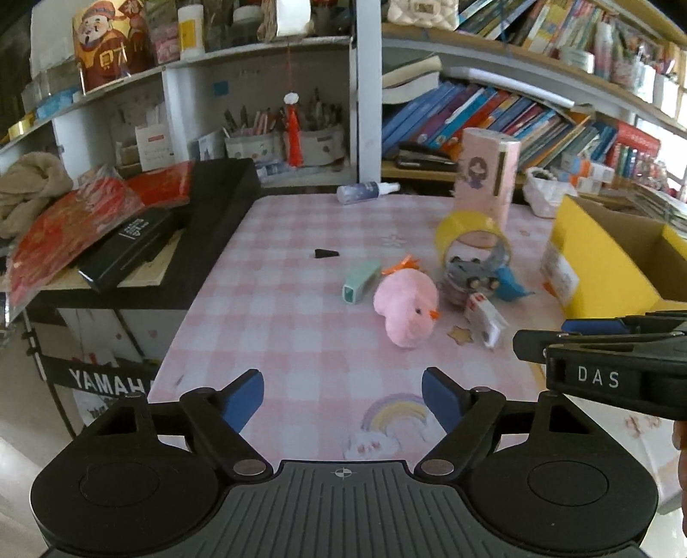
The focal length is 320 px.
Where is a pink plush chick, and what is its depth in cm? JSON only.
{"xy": [408, 307], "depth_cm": 28.2}
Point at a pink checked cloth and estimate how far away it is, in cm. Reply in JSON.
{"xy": [279, 322], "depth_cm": 32.8}
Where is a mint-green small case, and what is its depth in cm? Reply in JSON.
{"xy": [360, 281], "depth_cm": 34.6}
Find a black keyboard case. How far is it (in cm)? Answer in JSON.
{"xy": [223, 185], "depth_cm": 51.1}
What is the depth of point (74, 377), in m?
0.723
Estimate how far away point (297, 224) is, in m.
0.495
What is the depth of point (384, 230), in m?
0.479
